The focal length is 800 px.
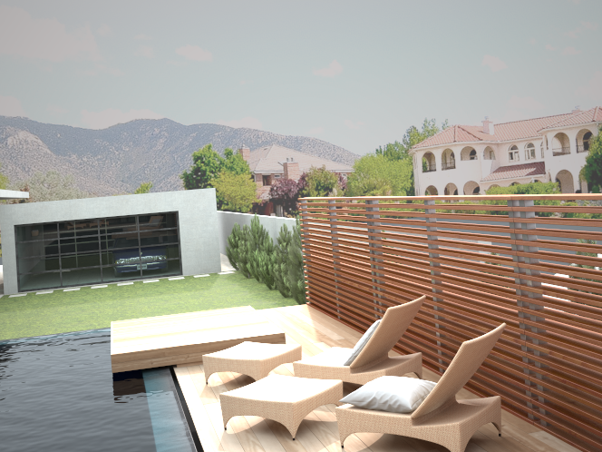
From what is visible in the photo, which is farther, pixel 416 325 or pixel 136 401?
pixel 416 325

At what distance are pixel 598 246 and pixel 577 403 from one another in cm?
119

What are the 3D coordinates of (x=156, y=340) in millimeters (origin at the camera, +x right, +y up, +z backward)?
(-1731, -1359, -9827)

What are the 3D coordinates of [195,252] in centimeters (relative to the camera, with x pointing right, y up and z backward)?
(-347, -86, -2665)

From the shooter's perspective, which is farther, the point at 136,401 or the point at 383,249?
the point at 383,249

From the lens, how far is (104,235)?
2611 centimetres

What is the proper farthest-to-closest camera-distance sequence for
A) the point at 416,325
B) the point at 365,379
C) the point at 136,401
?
1. the point at 416,325
2. the point at 136,401
3. the point at 365,379

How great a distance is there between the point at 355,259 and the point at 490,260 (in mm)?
3850

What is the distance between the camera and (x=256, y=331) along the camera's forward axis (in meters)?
9.87

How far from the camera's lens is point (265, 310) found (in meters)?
13.1

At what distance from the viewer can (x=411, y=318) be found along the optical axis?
25.1 feet

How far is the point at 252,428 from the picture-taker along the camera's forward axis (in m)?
6.81

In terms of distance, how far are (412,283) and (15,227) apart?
769 inches

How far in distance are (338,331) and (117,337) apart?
2838mm

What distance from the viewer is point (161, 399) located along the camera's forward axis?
8038mm

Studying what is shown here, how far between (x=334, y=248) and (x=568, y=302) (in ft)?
18.9

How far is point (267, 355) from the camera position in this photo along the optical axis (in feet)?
27.2

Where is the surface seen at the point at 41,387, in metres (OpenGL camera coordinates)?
(-2.84, -1.74, -9.04)

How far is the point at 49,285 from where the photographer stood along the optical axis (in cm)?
2578

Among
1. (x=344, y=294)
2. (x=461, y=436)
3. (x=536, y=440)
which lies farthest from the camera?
(x=344, y=294)

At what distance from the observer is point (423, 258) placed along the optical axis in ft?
26.6

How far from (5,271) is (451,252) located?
20.8 meters

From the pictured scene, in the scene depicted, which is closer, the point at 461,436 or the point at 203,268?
the point at 461,436
